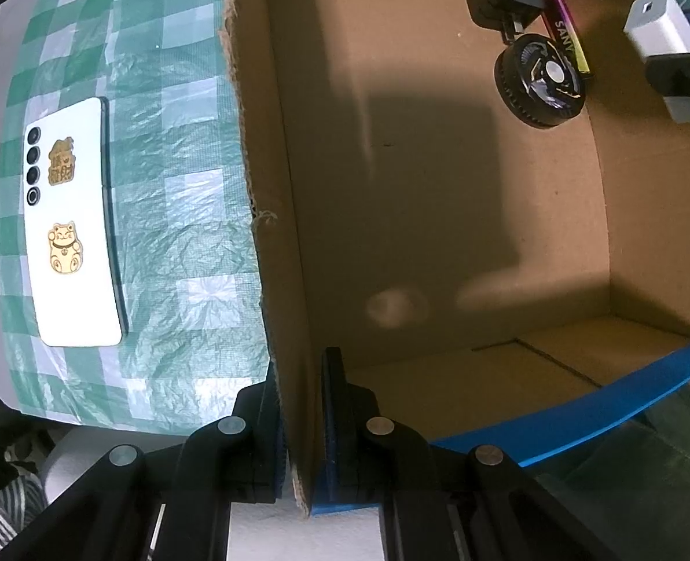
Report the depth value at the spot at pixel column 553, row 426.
102 millimeters
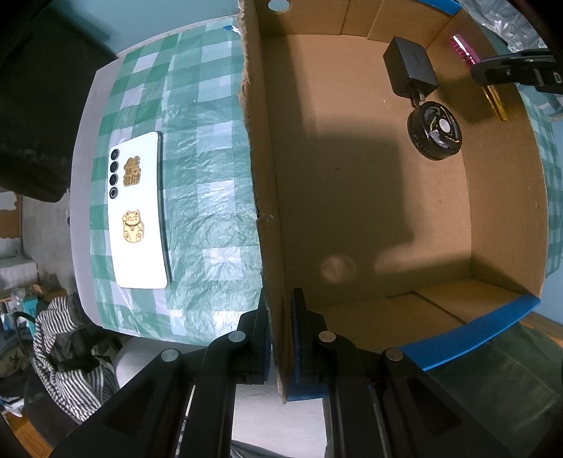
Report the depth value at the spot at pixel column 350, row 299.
188 millimeters
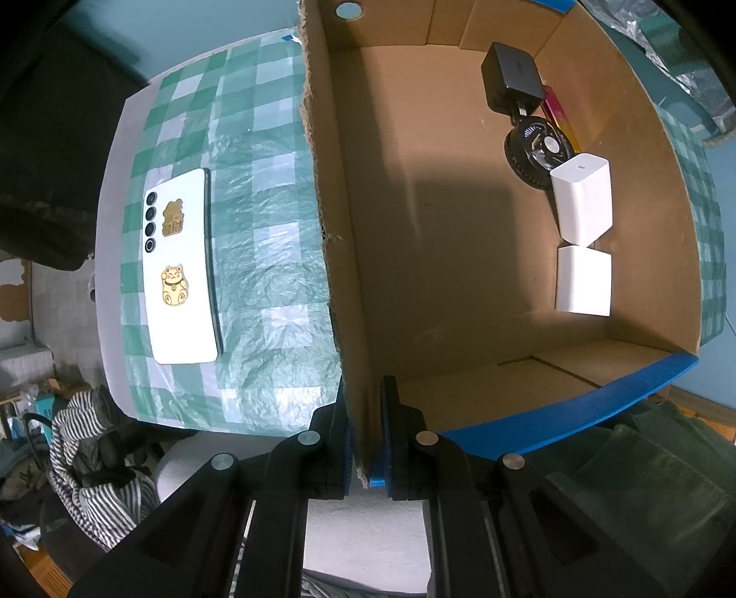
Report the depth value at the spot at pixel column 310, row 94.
77 millimeters
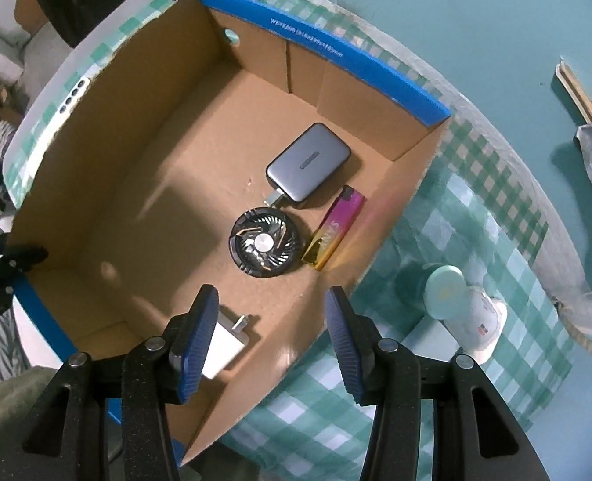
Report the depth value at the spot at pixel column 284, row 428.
243 millimeters
